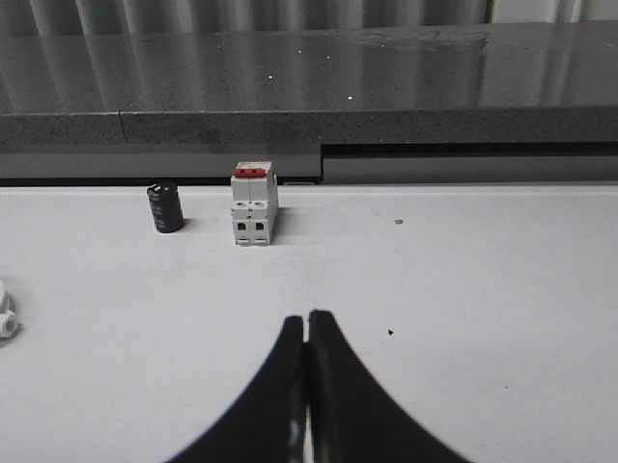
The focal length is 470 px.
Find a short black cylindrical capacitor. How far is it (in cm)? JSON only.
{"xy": [164, 200], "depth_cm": 47.9}
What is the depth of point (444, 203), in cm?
52.9
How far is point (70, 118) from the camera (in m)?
0.546
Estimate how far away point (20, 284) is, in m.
0.431
